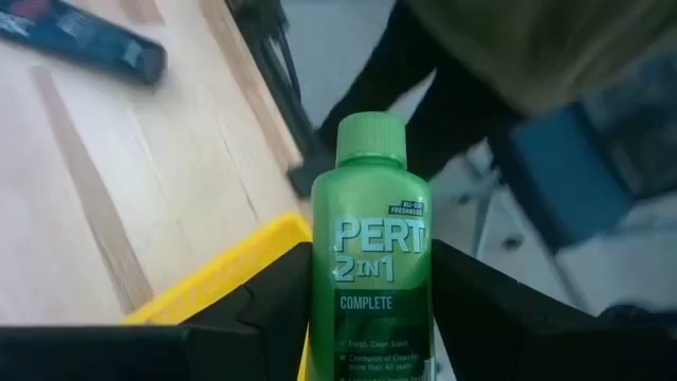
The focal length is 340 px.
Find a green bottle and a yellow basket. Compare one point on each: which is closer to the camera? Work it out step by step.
Green bottle: pixel (372, 295), depth ≈ 8.5 cm
Yellow basket: pixel (248, 258), depth ≈ 18.1 cm
Depths: 8.5 < 18.1
Closer to the camera: green bottle
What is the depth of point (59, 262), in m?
0.181
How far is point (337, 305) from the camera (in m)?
0.086
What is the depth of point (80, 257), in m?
0.186
